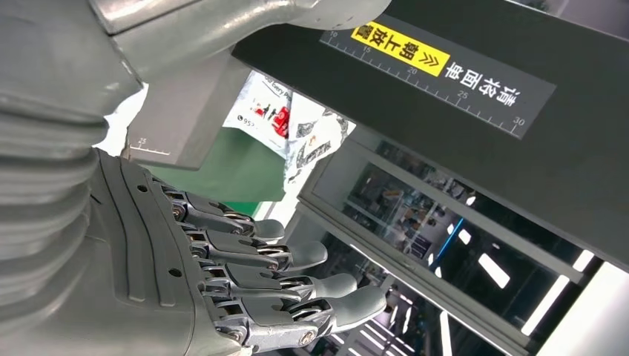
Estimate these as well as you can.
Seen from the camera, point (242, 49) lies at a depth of 33cm.
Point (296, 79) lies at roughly 31cm from the camera.
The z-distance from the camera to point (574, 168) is 23cm.
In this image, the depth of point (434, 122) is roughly 26cm.
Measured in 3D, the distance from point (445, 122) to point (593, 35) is 11cm.
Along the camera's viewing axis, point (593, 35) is 23cm out.
